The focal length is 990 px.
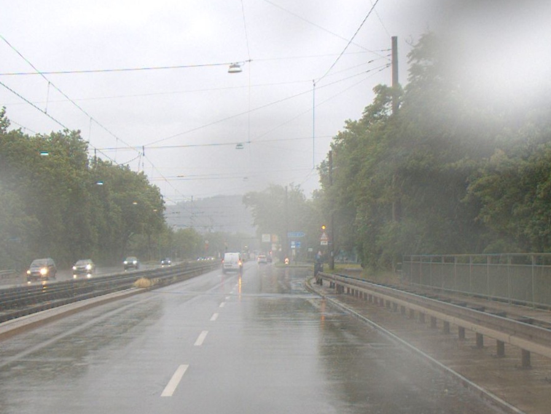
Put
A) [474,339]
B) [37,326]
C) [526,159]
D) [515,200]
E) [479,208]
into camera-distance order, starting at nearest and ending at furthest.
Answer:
[474,339], [37,326], [515,200], [526,159], [479,208]

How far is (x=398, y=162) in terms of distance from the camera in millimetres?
49495

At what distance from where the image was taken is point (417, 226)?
49738 millimetres

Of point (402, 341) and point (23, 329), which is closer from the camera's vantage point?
point (402, 341)

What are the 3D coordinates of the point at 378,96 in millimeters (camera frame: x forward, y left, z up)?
(47174, -4890, 4959)

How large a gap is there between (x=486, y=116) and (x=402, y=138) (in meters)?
4.86

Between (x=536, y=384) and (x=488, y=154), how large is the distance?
3082cm

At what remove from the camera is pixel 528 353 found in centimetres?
1272

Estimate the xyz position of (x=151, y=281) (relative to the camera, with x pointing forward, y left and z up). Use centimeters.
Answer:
(4493, 562, -321)

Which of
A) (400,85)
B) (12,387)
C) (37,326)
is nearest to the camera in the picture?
(12,387)

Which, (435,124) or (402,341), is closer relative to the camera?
(402,341)

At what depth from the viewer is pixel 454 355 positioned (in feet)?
46.6

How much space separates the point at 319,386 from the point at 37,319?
10442mm

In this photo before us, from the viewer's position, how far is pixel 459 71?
140ft

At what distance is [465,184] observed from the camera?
4324cm

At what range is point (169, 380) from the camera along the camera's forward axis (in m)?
11.8

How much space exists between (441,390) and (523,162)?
26.5 meters

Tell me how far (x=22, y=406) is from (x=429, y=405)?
413 centimetres

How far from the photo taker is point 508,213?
38.0 metres

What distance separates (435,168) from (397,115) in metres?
5.66

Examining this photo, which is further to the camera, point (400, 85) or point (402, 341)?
point (400, 85)

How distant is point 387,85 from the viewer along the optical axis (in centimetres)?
4663

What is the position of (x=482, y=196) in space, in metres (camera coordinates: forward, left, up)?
(37.22, -7.76, 0.36)
